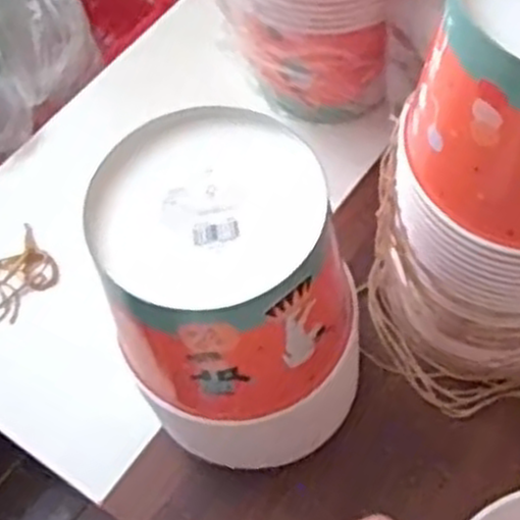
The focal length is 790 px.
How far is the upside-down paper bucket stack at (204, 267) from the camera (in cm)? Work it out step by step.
Edge pixels: (228, 105), (228, 468)
Actual span ≈ 24.0 cm
Apparent span = 468 - 105 = 363 px
Distance from the camera = focal length · actual span / apparent span = 790 · 24.0 / 363 = 52.2 cm
